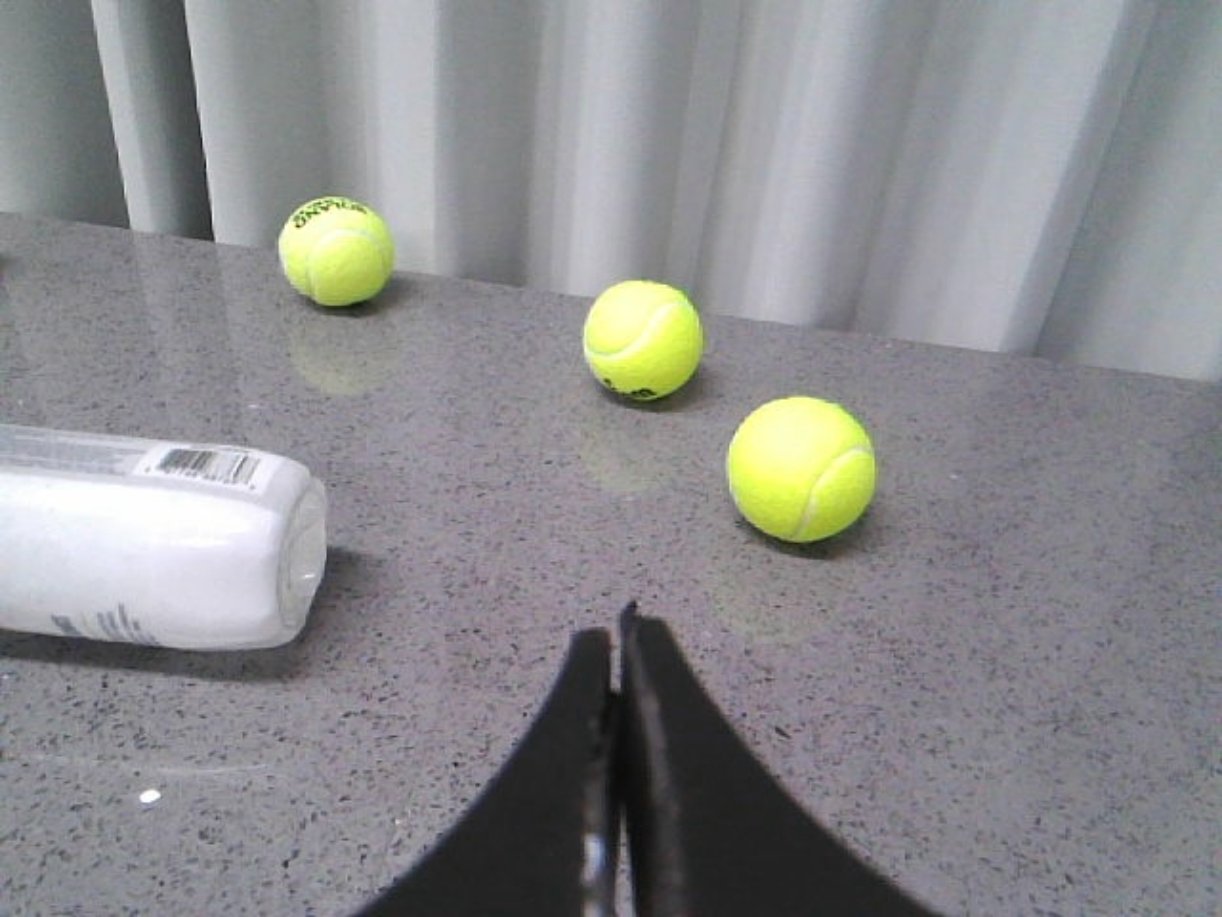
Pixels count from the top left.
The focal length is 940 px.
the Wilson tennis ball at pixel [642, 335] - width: 6.7 centimeters.
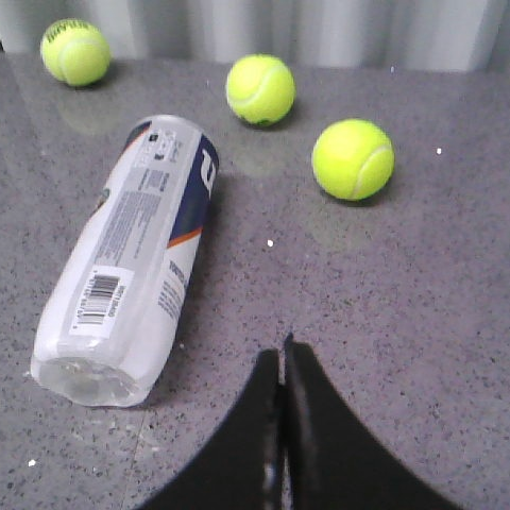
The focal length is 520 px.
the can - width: 7.2 centimeters.
